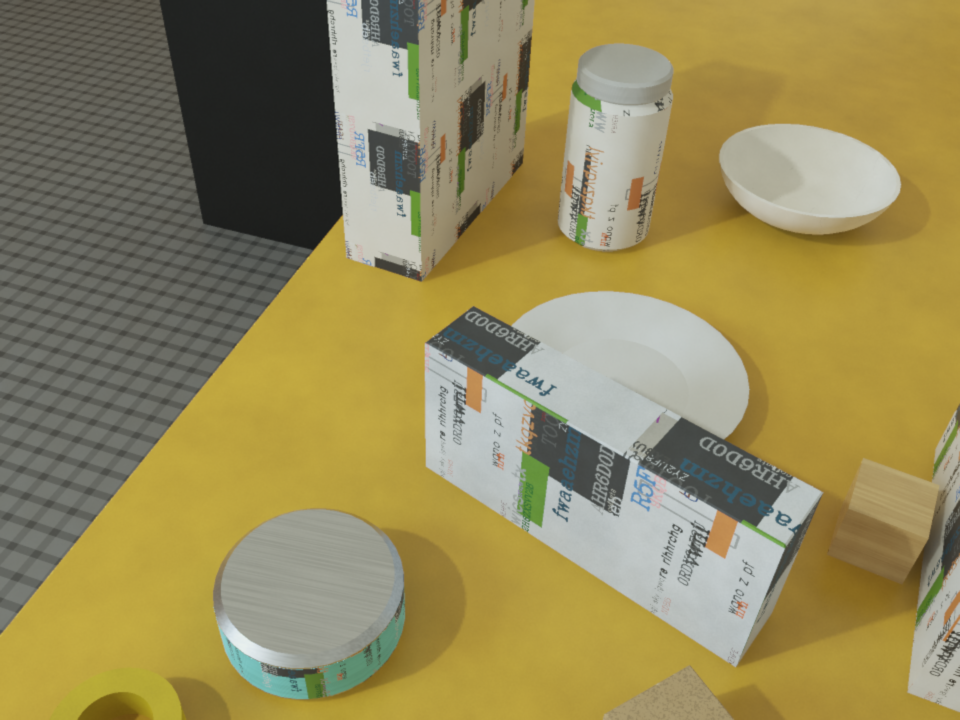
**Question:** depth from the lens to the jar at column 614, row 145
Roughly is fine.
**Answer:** From the viewpoint of this photo, the jar at column 614, row 145 is 61cm away.

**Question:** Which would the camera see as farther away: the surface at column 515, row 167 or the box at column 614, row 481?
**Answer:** Comparing the surface at column 515, row 167 with the box at column 614, row 481, the object at greater depth is the surface at column 515, row 167.

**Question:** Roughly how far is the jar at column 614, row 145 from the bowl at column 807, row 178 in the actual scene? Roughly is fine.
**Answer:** The distance separating the jar at column 614, row 145 and the bowl at column 807, row 178 is roughly 22cm.

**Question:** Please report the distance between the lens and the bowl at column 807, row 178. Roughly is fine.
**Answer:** From the look of it, the bowl at column 807, row 178 is 75cm from the camera.

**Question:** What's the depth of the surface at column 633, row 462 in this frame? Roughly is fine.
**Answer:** From where the picture was taken, the surface at column 633, row 462 is about 41cm away.

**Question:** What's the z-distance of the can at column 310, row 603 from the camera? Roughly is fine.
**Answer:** The camera is separated from the can at column 310, row 603 by 42cm.

